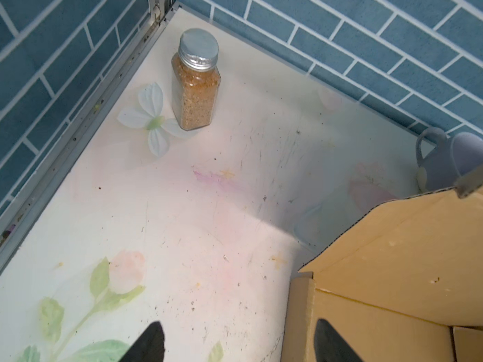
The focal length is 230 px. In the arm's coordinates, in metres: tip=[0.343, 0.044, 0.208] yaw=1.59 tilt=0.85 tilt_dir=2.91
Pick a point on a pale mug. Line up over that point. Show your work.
Pale mug: pixel (451, 161)
Spot straight below the gripper: (187, 301)
Error right in the image ≈ 0.391 m
Error up in the image ≈ 0.190 m
Image right, in the arm's axes = (cos(yaw), sin(yaw)) = (cos(1.59), sin(1.59)) = (-0.019, 1.000)
Image up, in the arm's axes = (-sin(yaw), cos(yaw)) = (-1.000, -0.019)
Move = error right · image right + error up · image up = 0.391 · (-0.019, 1.000) + 0.190 · (-1.000, -0.019) = (-0.197, 0.387) m
Goal = tip + move = (0.343, 0.044) + (-0.197, 0.387) = (0.146, 0.431) m
Length of the move = √((-0.197)² + 0.387²) = 0.434 m
Lined up before the move (within 0.02 m)? 0.434 ≥ 0.02, so no
